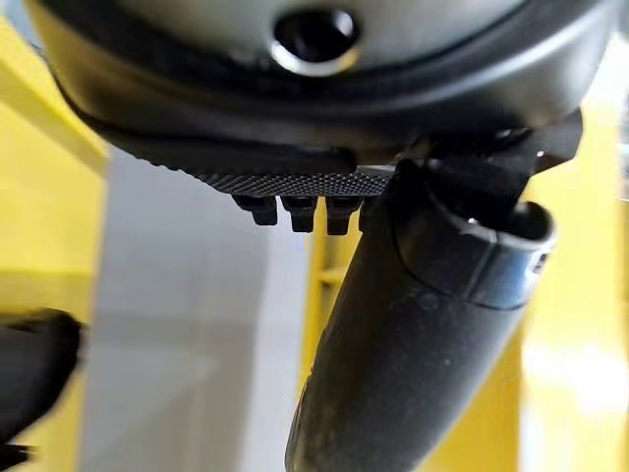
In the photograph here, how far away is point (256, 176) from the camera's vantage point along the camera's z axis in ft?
0.259

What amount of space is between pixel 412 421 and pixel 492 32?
0.074 m

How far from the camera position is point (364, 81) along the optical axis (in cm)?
4.6

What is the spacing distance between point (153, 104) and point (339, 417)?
7.4 cm

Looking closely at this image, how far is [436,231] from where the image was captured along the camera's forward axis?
0.052 m

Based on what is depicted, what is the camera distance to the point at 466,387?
0.063 m

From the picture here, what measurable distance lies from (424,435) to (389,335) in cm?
2.7

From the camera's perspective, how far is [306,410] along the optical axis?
3.16 inches

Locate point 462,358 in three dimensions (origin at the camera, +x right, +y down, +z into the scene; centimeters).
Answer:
(2.7, 2.3, 6.0)

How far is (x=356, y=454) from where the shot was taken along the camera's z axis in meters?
0.071

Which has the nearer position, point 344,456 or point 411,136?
point 411,136

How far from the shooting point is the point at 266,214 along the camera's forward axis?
153 mm

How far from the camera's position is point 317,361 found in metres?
0.079

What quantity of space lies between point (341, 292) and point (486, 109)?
46 millimetres

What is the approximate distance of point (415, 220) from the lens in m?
0.054

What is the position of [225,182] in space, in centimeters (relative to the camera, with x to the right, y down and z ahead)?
(-3.0, -1.9, 8.5)

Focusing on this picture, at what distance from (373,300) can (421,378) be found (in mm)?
20

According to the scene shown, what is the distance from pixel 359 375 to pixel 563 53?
0.218 ft

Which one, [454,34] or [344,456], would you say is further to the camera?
[344,456]

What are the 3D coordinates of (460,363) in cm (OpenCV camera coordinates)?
(2.7, 2.4, 6.1)
